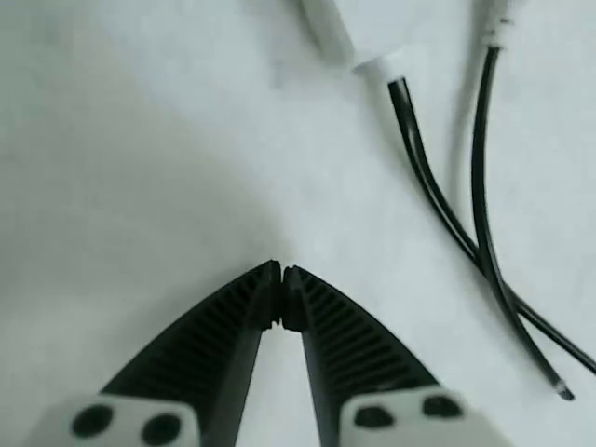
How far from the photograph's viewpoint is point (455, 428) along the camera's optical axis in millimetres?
71

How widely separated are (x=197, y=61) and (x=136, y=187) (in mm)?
43

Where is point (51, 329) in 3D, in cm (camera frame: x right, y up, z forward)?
(-7.9, -3.3, 13.2)

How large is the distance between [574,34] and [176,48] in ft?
0.442

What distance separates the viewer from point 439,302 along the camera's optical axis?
6.03 inches

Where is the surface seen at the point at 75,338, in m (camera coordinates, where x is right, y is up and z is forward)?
(-0.073, -0.036, 0.133)

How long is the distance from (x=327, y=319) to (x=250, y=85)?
7.5cm

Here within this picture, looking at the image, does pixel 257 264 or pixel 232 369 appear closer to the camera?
pixel 232 369

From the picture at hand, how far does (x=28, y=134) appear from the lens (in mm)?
123

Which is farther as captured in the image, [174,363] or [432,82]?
[432,82]

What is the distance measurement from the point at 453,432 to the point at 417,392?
11 millimetres

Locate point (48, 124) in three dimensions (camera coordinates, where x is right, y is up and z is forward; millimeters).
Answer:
(-75, 29, 123)

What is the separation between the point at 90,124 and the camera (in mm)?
125

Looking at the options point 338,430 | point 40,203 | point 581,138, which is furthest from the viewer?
point 581,138

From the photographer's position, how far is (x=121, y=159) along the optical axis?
128mm

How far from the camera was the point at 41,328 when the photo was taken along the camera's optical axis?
5.17 inches

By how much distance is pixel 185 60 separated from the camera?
12.7 centimetres

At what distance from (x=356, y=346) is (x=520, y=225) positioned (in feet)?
0.301

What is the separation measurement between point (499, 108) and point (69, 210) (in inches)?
5.62

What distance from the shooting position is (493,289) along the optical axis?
15.2 centimetres

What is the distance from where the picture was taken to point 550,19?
0.467 ft

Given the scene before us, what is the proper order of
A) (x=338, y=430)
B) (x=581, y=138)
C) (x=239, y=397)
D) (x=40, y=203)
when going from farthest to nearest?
(x=581, y=138)
(x=40, y=203)
(x=239, y=397)
(x=338, y=430)

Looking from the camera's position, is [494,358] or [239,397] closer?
[239,397]
